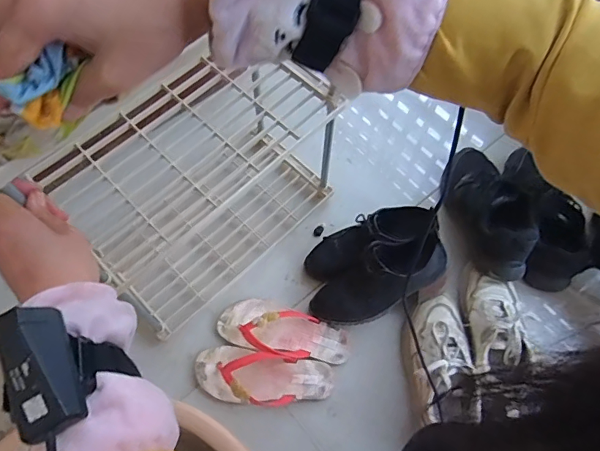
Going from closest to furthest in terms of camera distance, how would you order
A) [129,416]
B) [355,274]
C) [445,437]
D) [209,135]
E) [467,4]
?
[467,4], [129,416], [445,437], [209,135], [355,274]

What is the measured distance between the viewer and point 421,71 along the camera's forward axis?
0.273m

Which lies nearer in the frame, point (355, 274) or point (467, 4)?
point (467, 4)

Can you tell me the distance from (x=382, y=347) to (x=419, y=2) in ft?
2.101

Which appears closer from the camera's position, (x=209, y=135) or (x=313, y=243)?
(x=209, y=135)

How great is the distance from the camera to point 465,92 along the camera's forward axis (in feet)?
0.917

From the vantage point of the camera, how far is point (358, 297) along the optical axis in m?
0.760

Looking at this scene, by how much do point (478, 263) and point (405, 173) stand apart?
0.737 ft

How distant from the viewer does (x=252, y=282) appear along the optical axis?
852 millimetres

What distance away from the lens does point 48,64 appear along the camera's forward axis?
26.9cm

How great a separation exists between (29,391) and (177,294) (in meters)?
0.586

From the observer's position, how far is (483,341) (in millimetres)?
735

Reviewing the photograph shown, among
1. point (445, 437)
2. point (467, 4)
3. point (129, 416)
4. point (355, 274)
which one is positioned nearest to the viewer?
point (467, 4)

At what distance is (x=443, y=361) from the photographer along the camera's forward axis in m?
0.694

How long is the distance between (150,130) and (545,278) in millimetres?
713

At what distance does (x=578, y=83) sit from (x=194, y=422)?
428mm

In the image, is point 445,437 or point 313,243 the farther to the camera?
point 313,243

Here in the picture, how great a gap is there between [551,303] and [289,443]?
1.742 ft

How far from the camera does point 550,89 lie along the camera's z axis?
0.245m

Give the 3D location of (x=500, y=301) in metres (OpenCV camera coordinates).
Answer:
(0.341, 0.129, 0.788)

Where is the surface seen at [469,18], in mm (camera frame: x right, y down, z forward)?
(91, -111, 248)

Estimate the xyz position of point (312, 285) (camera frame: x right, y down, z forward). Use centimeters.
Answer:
(2.3, 11.1, 86.2)

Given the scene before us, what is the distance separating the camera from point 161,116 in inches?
26.37
